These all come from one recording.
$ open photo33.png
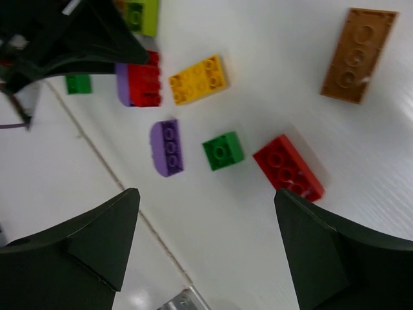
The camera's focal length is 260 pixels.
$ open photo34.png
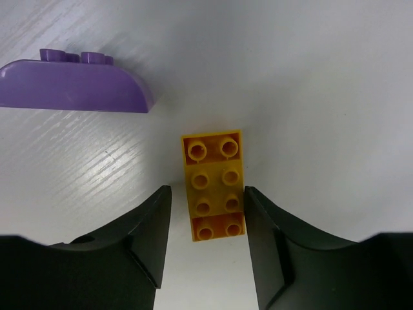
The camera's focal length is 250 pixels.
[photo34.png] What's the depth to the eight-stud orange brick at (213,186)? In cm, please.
13.7 cm
